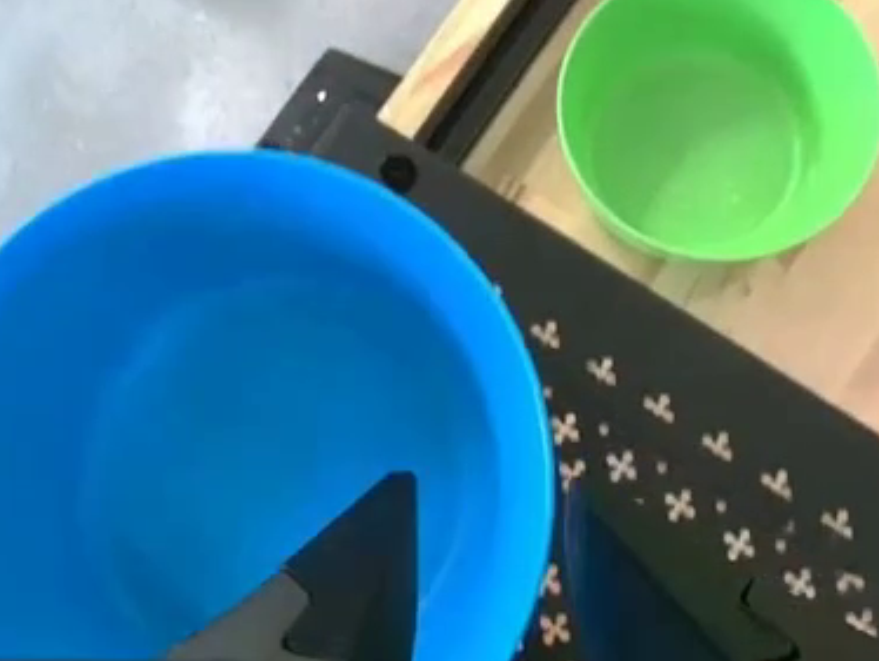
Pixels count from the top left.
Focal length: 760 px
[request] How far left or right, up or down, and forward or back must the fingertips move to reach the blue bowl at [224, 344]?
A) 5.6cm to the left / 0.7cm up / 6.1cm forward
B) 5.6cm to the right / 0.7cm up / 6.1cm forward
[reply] A
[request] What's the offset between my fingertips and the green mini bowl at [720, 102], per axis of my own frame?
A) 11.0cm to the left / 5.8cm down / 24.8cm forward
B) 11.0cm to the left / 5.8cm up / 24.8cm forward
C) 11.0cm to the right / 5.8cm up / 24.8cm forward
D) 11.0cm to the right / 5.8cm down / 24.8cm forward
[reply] C
